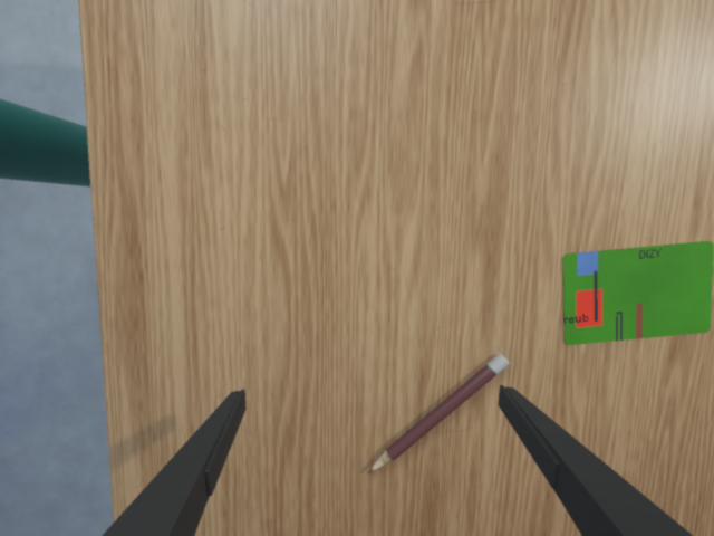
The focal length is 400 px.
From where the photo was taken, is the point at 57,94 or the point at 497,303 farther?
the point at 57,94

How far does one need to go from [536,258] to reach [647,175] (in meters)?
0.075

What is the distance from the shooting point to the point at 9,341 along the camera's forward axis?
1.023 metres

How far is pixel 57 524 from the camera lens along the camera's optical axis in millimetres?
1098

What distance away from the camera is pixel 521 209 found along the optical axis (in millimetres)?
223

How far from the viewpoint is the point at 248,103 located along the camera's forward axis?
0.696 feet

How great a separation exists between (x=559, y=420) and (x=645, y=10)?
231mm

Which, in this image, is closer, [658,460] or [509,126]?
[509,126]

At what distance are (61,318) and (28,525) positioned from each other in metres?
0.601

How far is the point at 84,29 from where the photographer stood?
8.10 inches

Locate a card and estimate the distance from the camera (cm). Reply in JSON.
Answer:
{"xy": [637, 293], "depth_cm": 23.0}

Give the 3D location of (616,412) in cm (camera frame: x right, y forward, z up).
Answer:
(15.7, 24.1, -8.7)

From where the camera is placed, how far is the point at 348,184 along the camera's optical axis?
0.719 ft

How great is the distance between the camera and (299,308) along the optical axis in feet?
0.749

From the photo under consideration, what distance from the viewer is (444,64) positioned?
0.693 ft

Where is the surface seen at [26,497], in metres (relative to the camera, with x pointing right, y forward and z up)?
(-0.899, 1.085, -0.623)

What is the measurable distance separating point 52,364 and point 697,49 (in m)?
1.322

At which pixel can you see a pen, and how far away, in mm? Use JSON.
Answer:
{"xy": [442, 411], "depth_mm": 231}
